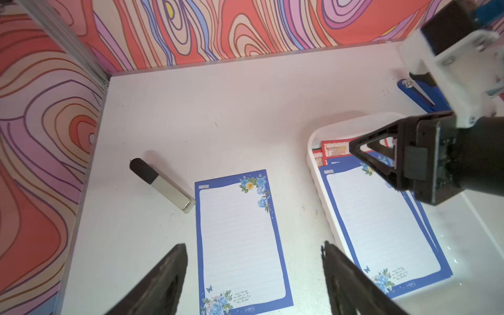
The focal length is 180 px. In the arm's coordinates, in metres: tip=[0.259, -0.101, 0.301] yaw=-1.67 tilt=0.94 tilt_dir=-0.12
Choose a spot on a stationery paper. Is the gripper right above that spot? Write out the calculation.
Stationery paper: at (242, 271)
Where the gripper would land: (250, 251)
Gap right in the image ≈ -0.016 m
Gap up in the image ≈ -0.032 m
Image right, in the arm's axes = (cos(yaw), sin(yaw)) = (cos(-1.67), sin(-1.67)) = (-0.099, -0.995)
Image up, in the arm's axes = (-sin(yaw), cos(yaw)) = (0.995, -0.099)
Move = gap right · image right + gap up · image up = -0.016 · (-0.099, -0.995) + (-0.032) · (0.995, -0.099) = (-0.030, 0.019) m
Goal = tip + move = (0.259, -0.101) + (-0.030, 0.019) = (0.229, -0.082) m
Length of the move = √((-0.030)² + 0.019²) = 0.036 m
Lined up (within 0.02 m)? 0.036 ≥ 0.02, so no
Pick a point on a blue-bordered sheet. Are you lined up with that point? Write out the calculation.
Blue-bordered sheet: at (382, 224)
Where the gripper would land: (250, 251)
Gap right in the image ≈ 0.272 m
Gap up in the image ≈ 0.044 m
Image right, in the arm's axes = (cos(yaw), sin(yaw)) = (cos(-1.67), sin(-1.67)) = (-0.099, -0.995)
Image up, in the arm's axes = (-sin(yaw), cos(yaw)) = (0.995, -0.099)
Move = gap right · image right + gap up · image up = 0.272 · (-0.099, -0.995) + 0.044 · (0.995, -0.099) = (0.017, -0.275) m
Goal = tip + move = (0.259, -0.101) + (0.017, -0.275) = (0.276, -0.376) m
Length of the move = √(0.017² + (-0.275)²) = 0.276 m
Lined up (within 0.02 m)? 0.276 ≥ 0.02, so no
